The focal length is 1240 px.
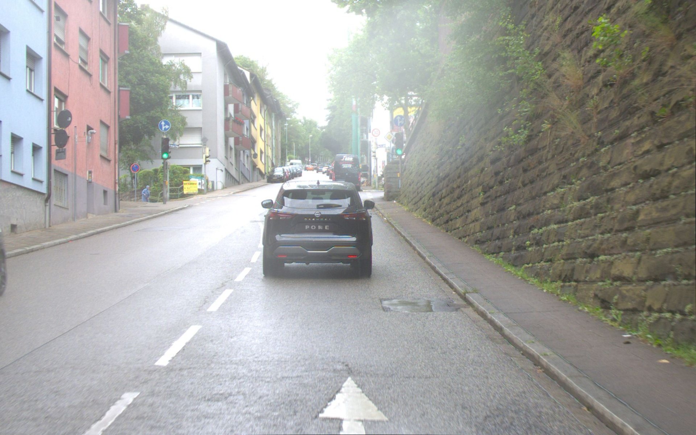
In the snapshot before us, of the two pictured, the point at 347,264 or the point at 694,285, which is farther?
the point at 347,264

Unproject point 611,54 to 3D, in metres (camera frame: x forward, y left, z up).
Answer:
(16.35, -3.50, 2.07)

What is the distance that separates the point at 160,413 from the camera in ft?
28.1

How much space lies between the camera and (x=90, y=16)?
4398cm

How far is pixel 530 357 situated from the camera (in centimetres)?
1172

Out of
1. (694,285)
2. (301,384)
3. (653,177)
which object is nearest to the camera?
(301,384)

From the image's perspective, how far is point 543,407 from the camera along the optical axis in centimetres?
893

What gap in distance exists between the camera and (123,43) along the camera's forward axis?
1993 inches

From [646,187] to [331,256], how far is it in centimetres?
731

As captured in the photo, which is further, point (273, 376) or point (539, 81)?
point (539, 81)

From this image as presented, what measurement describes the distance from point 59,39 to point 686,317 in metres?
30.8

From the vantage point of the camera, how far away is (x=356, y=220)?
19732mm

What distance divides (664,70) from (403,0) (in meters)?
31.7

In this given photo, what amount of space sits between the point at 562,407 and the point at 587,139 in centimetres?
812

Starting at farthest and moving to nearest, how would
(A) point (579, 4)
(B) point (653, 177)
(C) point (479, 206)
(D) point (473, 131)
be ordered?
1. (D) point (473, 131)
2. (C) point (479, 206)
3. (A) point (579, 4)
4. (B) point (653, 177)

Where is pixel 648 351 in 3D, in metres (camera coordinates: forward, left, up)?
(11.07, -2.70, -1.22)

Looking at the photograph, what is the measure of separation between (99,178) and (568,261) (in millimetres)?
31816

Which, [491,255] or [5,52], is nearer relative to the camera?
[491,255]

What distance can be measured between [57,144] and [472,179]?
1416 centimetres

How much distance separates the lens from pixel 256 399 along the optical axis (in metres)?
9.16

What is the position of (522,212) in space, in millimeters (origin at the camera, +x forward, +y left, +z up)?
(21557, -3071, 1)

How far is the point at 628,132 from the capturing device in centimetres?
1441

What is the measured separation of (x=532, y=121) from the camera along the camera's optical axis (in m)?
21.2
